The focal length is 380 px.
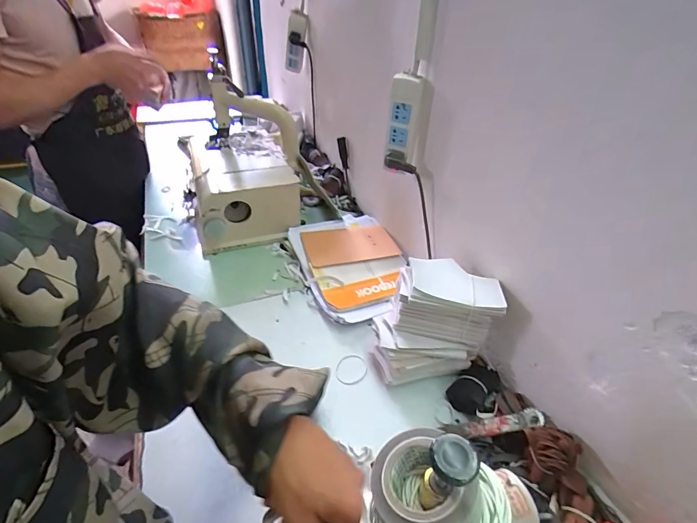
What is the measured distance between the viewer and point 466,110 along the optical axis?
1.802 ft

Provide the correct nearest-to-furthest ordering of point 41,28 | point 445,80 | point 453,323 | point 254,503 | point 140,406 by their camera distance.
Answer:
point 140,406 → point 254,503 → point 453,323 → point 445,80 → point 41,28

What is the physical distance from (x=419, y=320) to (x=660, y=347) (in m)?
0.29

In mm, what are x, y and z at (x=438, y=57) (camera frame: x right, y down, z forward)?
(136, -308, 577)

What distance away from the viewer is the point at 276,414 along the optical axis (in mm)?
292

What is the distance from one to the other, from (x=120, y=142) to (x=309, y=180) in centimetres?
48.5

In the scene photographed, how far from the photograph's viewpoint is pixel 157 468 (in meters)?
0.52

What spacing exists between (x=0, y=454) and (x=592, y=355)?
559 millimetres

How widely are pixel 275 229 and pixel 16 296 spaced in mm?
672

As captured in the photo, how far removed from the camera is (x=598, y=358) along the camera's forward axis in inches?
17.66

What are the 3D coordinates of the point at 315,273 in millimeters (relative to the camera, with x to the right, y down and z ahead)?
(-67, 25, 780)

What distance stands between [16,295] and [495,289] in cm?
52.6

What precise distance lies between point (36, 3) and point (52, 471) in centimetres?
92.9

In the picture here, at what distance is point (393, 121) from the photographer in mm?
676

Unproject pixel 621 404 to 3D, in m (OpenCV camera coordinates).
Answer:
(0.313, 0.164, 0.439)

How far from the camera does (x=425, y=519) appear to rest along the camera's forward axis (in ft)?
0.59

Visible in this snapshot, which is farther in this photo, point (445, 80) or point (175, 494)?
point (445, 80)

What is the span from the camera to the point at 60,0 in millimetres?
813

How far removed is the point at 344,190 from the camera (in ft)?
3.67

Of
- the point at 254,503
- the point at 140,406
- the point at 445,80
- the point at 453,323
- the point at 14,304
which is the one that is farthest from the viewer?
the point at 445,80

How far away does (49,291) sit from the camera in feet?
0.84

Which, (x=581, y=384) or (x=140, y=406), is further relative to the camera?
(x=581, y=384)
